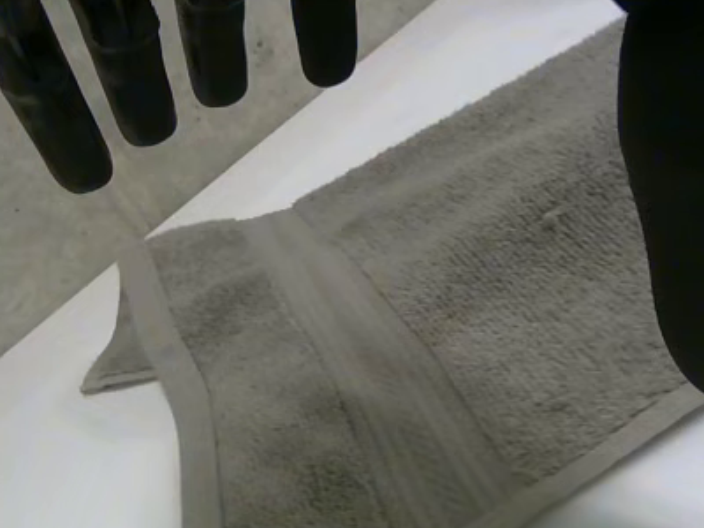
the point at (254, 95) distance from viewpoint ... 28.4 inches.
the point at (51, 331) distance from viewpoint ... 21.9 inches.
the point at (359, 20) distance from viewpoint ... 31.3 inches.
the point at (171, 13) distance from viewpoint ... 26.1 inches.
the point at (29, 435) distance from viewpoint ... 15.2 inches.
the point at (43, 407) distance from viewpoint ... 16.3 inches.
